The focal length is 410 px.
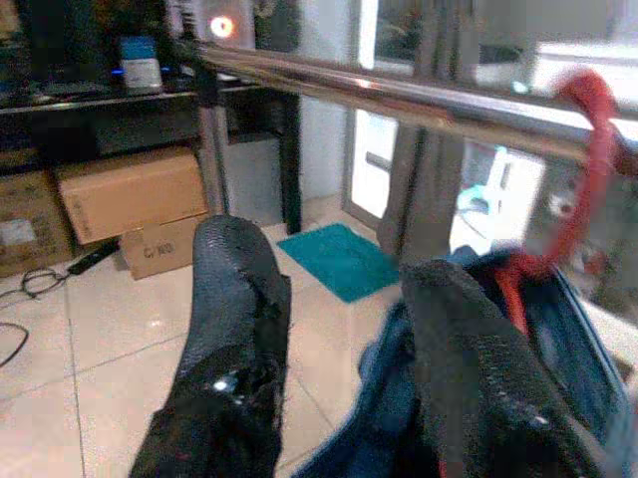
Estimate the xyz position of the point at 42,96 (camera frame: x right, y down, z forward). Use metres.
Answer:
(-0.773, -0.398, 1.114)

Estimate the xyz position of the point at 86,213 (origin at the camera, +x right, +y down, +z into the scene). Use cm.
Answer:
(-71.6, -7.5, 122.9)

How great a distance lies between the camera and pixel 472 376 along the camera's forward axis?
0.064m

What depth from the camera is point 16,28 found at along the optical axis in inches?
41.93

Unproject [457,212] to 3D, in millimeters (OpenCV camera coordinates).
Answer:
(387, -70, 1117)

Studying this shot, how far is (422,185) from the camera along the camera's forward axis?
113.4 centimetres

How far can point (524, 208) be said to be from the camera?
2.197 feet

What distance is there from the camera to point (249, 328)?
0.066m

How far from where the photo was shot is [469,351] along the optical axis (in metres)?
0.067

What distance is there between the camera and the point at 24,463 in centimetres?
86.8

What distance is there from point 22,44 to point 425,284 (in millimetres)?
1415

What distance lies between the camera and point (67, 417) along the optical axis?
0.949 meters

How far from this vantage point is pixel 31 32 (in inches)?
41.89

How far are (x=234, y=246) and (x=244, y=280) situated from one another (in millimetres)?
11
